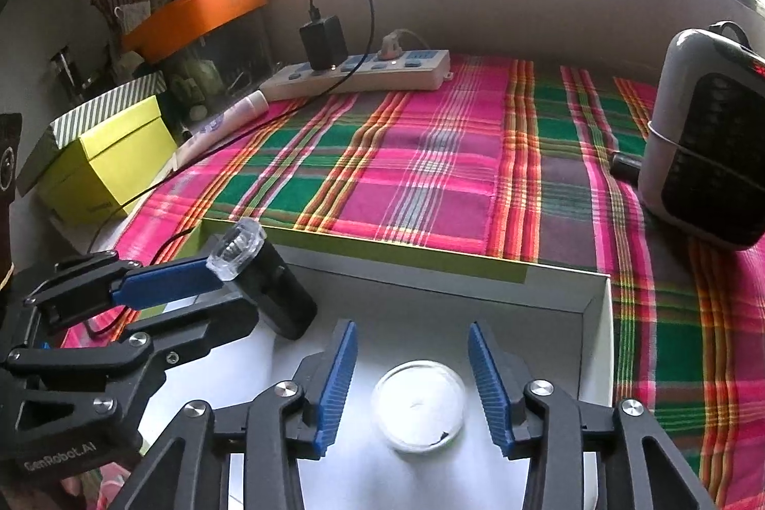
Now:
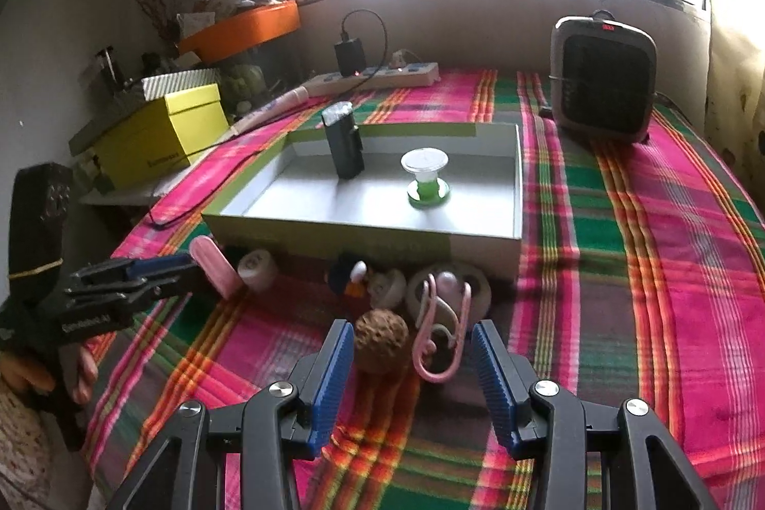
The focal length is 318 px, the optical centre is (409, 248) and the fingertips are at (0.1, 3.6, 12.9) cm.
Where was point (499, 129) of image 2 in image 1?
[563, 276]
